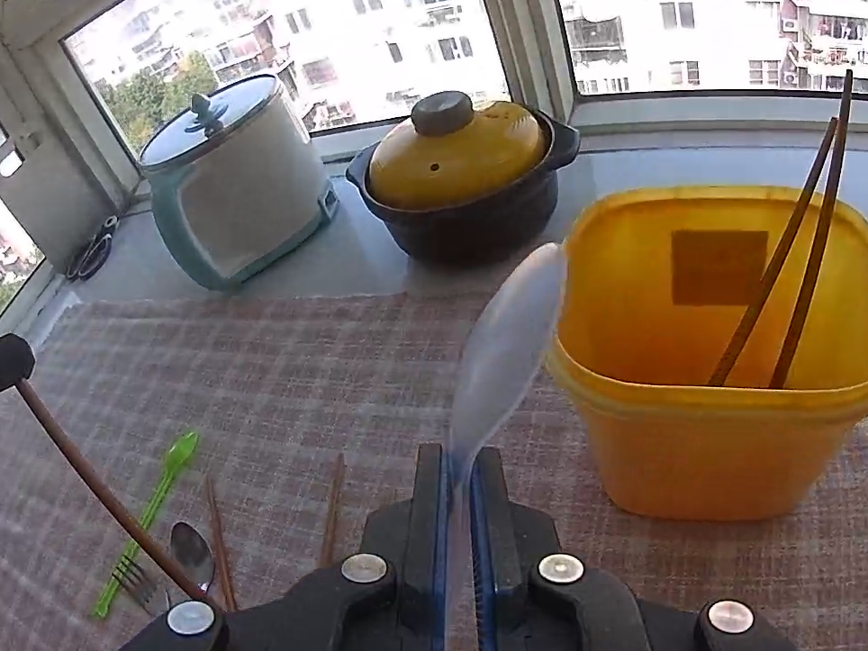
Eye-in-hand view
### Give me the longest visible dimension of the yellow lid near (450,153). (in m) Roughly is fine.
0.14 metres

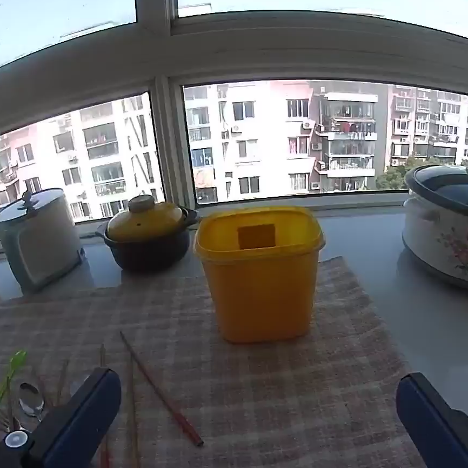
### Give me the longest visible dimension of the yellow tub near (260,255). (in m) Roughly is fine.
0.17 metres

